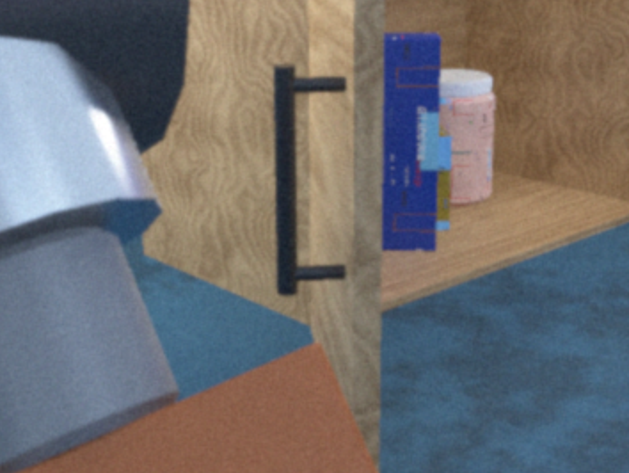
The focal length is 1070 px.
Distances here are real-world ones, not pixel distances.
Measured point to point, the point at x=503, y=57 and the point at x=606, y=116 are 13.2cm apart.
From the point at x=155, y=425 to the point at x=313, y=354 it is 3.6cm.
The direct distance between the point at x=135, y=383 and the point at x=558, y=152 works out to 91.2cm.
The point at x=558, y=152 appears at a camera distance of 108.6cm.
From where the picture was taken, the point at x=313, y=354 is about 22.8cm away.
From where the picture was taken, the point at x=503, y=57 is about 111.0cm away.
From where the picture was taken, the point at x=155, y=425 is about 22.5cm away.
